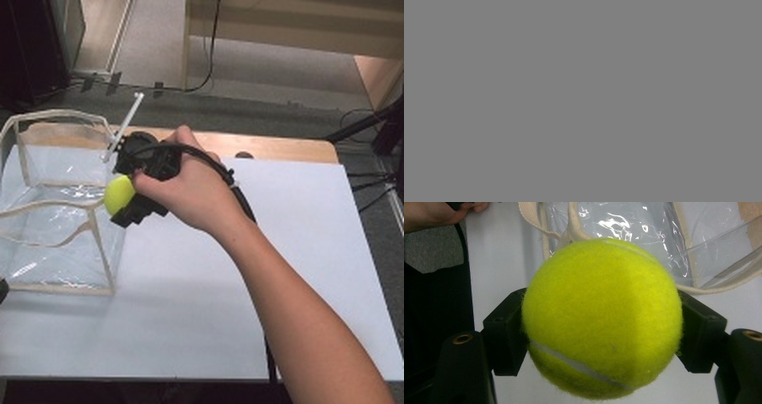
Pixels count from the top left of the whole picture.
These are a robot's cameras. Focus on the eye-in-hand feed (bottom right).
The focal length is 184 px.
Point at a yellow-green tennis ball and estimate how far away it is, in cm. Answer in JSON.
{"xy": [600, 316], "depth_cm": 6.5}
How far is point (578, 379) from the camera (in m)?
0.068
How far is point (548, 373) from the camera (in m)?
0.074
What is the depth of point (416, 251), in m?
1.061
